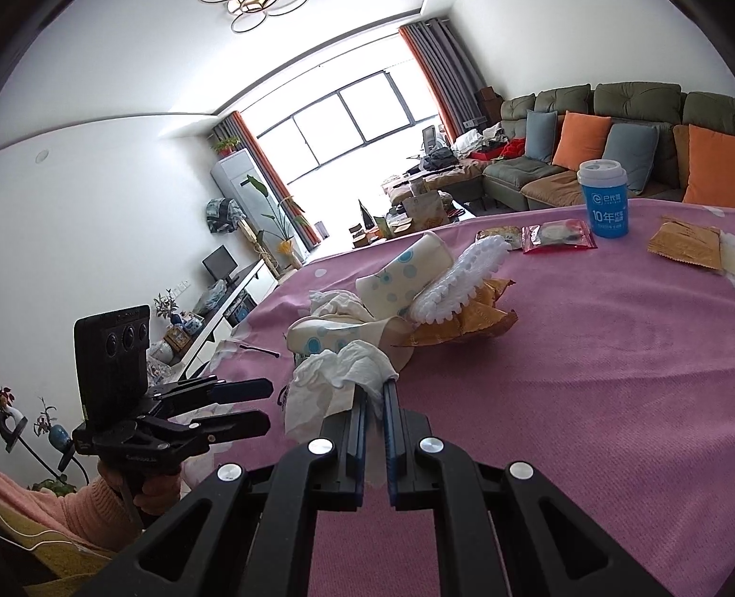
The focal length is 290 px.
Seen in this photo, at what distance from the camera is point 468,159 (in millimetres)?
2441

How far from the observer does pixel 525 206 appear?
1515 mm

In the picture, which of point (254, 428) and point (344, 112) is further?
point (344, 112)

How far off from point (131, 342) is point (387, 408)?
201 mm

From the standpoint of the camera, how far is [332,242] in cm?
375.6

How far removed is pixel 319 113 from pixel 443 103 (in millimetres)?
2305

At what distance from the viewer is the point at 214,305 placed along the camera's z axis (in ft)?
7.46

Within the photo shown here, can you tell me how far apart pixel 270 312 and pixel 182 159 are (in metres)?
3.42

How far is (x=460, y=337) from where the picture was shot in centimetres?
17.9

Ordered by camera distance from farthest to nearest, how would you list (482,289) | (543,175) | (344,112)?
(344,112) → (543,175) → (482,289)

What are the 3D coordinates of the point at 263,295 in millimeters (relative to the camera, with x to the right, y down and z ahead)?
(-1028, -40, 2765)

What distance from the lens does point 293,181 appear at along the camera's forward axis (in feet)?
15.70

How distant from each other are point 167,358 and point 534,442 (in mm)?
2162

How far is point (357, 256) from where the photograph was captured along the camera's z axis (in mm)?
484

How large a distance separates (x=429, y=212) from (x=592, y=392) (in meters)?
1.09

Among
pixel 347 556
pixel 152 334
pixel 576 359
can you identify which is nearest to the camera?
pixel 347 556

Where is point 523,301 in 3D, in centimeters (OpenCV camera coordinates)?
(13.0, 0.1, 21.9)

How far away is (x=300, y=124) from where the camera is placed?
170.43 inches

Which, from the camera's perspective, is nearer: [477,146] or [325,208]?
[477,146]

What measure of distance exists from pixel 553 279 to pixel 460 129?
3645 millimetres

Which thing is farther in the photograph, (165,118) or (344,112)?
(344,112)

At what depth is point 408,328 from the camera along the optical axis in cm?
20.4

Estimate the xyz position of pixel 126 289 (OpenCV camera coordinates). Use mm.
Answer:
(-1780, -104, 1613)
